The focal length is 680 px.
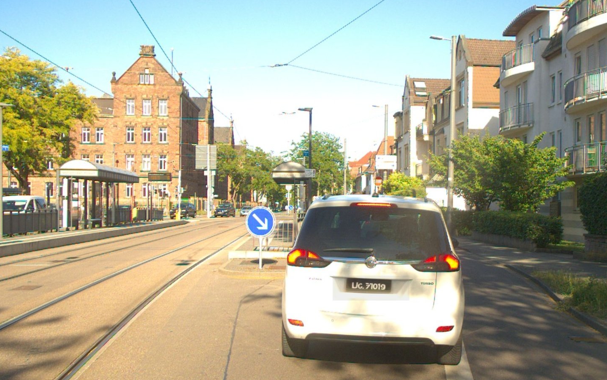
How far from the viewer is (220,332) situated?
8.29 m

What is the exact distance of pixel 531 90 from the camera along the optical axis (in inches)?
1388

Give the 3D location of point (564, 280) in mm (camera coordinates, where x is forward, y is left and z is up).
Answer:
(13223, -5163, -1709)

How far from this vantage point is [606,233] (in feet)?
57.8

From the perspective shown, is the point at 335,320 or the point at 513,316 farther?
the point at 513,316

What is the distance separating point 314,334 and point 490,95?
45955mm

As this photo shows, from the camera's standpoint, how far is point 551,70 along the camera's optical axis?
33.8m

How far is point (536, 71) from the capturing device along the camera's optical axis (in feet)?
113

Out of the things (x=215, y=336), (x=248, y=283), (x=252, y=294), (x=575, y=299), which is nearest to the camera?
(x=215, y=336)

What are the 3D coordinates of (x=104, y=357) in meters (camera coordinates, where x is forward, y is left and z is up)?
(7.01, 2.02, -1.62)

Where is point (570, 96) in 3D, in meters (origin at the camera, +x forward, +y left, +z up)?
(28.23, -11.23, 3.77)

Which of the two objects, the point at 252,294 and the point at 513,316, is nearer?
the point at 513,316

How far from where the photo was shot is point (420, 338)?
6.07 metres

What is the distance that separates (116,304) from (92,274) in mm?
4831

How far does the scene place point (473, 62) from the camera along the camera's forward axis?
49431 millimetres

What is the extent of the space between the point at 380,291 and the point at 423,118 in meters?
62.0

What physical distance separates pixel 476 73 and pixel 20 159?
3454 centimetres

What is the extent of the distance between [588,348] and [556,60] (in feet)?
92.5

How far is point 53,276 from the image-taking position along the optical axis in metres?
14.9

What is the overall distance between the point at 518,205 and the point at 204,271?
17.3 metres

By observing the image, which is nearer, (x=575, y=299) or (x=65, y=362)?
(x=65, y=362)

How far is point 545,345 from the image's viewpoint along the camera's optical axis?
25.5ft

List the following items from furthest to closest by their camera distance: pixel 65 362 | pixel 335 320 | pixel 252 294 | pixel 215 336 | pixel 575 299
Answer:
pixel 252 294
pixel 575 299
pixel 215 336
pixel 65 362
pixel 335 320
